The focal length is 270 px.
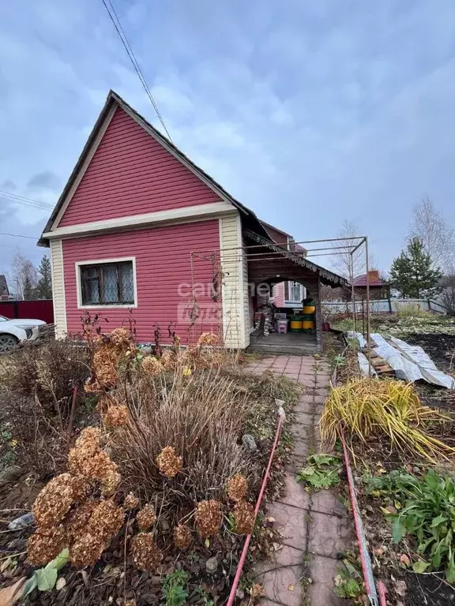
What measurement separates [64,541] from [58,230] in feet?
31.0

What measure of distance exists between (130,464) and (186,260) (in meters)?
5.92

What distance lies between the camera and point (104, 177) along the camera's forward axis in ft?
26.6

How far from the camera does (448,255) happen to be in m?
20.1

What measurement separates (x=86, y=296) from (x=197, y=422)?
7.99 meters

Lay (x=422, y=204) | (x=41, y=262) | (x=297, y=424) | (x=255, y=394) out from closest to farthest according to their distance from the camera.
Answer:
(x=297, y=424), (x=255, y=394), (x=422, y=204), (x=41, y=262)

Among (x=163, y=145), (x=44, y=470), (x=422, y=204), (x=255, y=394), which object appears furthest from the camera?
(x=422, y=204)

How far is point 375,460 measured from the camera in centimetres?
253

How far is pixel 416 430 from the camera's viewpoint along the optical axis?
2711 mm

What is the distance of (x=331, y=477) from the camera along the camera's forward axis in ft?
7.56

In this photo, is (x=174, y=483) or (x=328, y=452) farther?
(x=328, y=452)

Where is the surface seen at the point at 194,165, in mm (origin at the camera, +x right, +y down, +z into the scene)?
(-853, -3588, 6910)

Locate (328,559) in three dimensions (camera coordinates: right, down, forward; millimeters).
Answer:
(632, 1610, 1667)

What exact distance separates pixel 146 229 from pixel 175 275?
166cm

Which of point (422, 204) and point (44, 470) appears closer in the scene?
point (44, 470)

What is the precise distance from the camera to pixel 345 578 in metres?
1.53

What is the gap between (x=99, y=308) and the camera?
27.1 feet

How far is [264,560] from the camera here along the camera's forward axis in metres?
1.66

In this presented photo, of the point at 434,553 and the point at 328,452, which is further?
the point at 328,452

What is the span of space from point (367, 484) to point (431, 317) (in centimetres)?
1451

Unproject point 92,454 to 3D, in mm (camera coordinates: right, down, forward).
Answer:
(-680, 764, 1341)

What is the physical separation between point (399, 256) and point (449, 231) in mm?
3629

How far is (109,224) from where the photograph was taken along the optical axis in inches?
311
